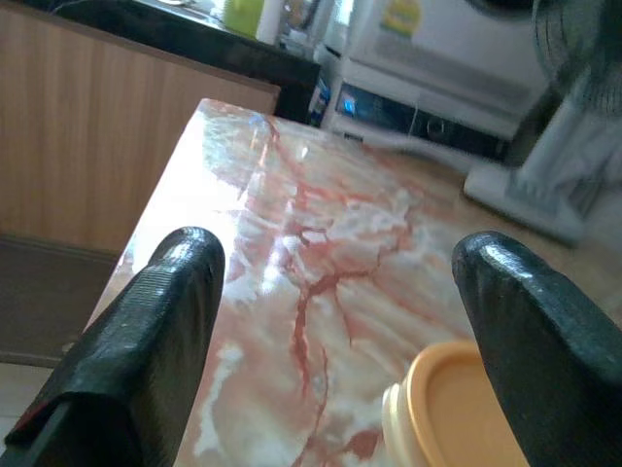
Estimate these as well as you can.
From where this photo was taken, how far away is the surface at [268, 441] in centimetres? -> 19.6 centimeters
Check the photo: how much farther is the surface at [590, 208] than the surface at [199, 429] in centimetres? -> 76.8 centimeters
Guess how far the surface at [411, 150] is from the lens. In centimetres, please. -> 99.4 centimeters
How far is the surface at [269, 432] from where the picture was taken in centimetres? -> 20.1 centimeters
What depth would a depth sensor at the camera report for the surface at [155, 93] in centimetres? -> 100.3 centimeters
what is distance between the surface at [155, 93] and the surface at [199, 429]
In centimetres, please. -> 99.4 centimeters
How far from the camera would you say the surface at [125, 170] is in centimetres? -> 110.0 centimeters
